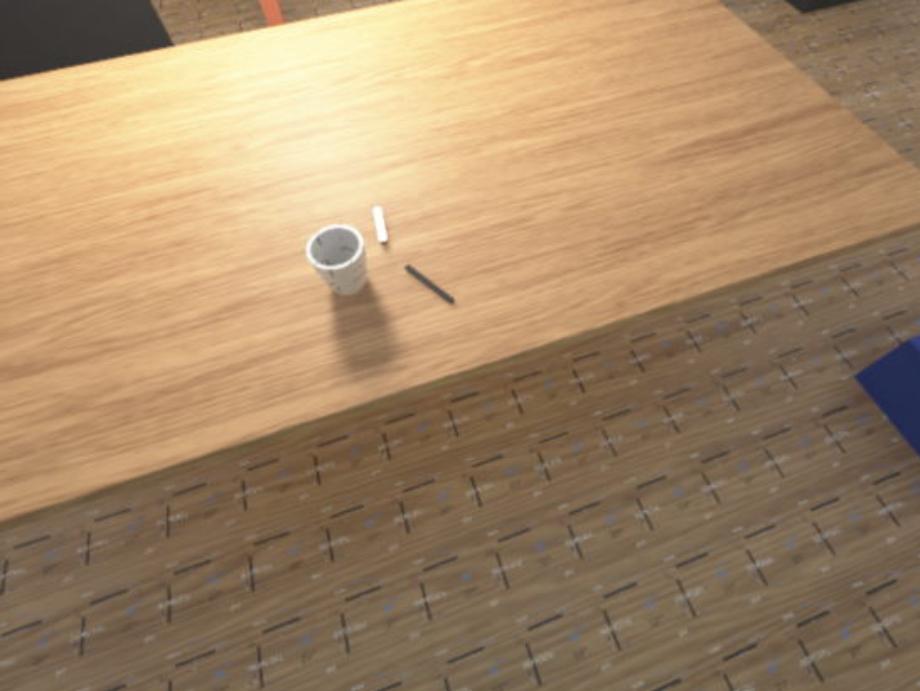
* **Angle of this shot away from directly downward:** 27°
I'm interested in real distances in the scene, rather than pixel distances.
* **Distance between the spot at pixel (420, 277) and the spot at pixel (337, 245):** 13.3cm
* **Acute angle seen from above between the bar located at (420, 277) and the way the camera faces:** 43°
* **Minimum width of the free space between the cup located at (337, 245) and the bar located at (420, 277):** 5.9cm
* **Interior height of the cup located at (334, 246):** 8.3cm
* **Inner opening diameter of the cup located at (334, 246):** 7.0cm
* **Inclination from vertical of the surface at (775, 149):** 90°
